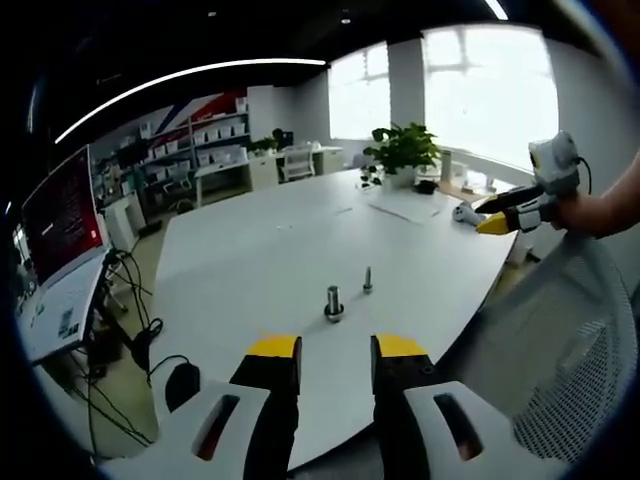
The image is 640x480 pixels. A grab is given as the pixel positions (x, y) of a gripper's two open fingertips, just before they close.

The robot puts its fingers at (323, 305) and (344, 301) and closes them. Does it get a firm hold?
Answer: Yes

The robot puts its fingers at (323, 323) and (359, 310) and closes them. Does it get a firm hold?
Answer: No

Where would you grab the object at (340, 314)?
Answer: [[323, 306], [345, 300]]

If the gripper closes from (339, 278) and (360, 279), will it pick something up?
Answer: No

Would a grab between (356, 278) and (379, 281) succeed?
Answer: Yes

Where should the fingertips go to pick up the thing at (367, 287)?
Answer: [[357, 279], [378, 280]]

